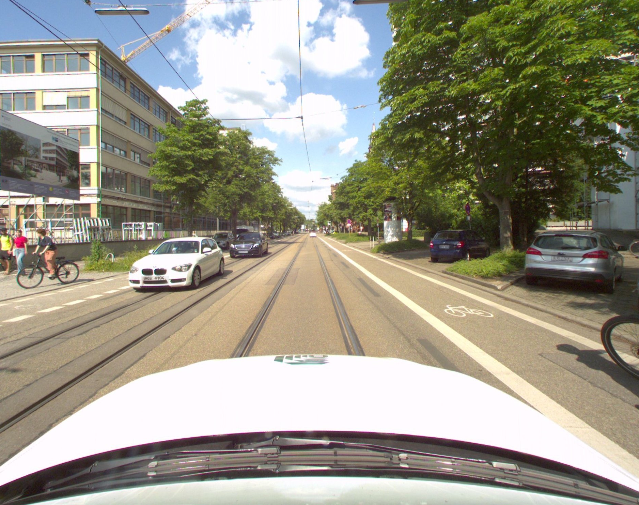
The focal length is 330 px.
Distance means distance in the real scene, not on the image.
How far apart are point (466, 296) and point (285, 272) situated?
6.28 m

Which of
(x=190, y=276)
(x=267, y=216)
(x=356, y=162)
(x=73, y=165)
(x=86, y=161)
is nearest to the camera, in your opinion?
(x=190, y=276)

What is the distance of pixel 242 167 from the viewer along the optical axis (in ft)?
110

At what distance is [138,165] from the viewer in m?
40.1

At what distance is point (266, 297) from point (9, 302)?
20.9 ft

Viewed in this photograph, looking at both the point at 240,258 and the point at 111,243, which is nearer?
the point at 240,258

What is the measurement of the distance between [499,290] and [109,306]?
29.7 ft

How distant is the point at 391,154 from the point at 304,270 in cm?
656

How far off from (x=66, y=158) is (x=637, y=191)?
3532 cm

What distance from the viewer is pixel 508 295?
7989mm

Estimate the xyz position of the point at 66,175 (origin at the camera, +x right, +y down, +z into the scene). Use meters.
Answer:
(-14.00, -4.18, 17.09)

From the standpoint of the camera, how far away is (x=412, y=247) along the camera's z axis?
25.7 meters

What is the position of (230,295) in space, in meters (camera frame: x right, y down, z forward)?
(-2.14, 1.01, 7.84)

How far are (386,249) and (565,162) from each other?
1060cm

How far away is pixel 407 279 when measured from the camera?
10.7m

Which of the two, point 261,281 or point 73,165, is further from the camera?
point 73,165

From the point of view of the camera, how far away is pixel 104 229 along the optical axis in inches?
877

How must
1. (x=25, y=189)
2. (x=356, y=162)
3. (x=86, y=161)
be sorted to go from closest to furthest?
(x=25, y=189) < (x=86, y=161) < (x=356, y=162)

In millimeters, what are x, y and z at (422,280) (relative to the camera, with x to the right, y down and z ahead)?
(3116, 825, 10477)

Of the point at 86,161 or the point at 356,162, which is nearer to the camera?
the point at 86,161

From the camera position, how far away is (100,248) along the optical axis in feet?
47.4

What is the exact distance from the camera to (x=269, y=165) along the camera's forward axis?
3432 cm

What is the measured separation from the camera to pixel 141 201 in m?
41.0
